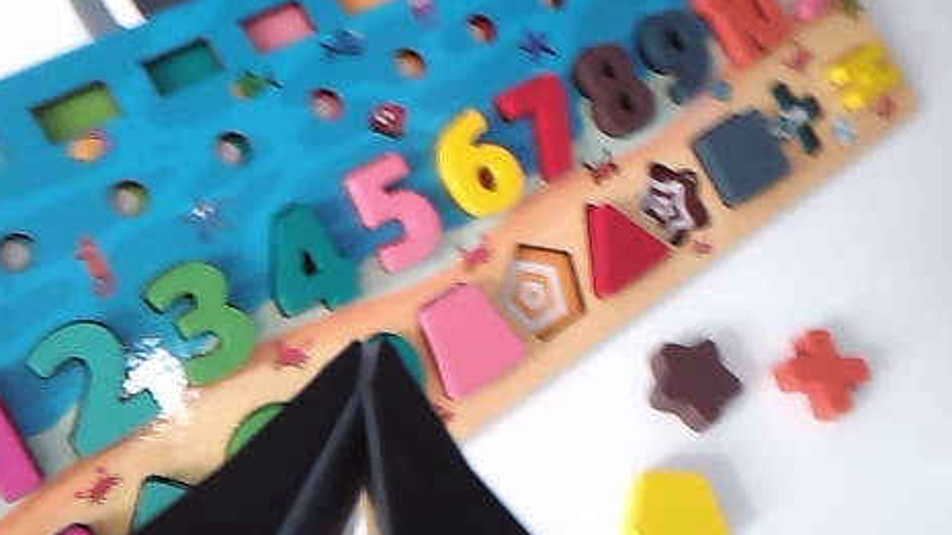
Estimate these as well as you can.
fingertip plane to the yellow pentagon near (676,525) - 13.1 centimeters.
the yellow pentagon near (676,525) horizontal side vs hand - Right.
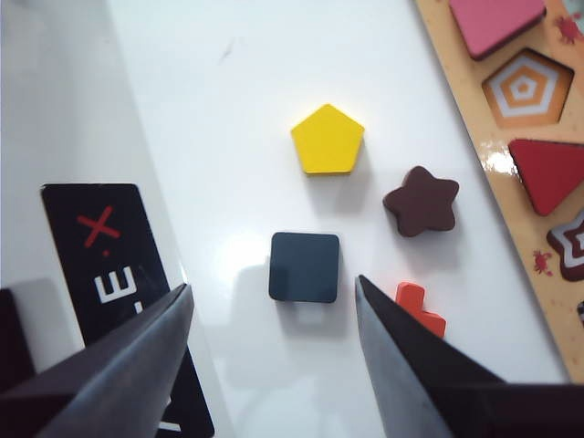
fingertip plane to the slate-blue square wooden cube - 5.6 centimeters.
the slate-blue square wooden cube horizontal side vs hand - Right.
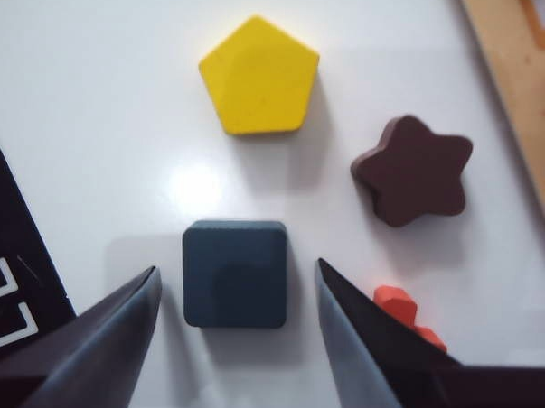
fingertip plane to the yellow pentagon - 1.0 centimeters.
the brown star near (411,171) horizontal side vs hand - Right.
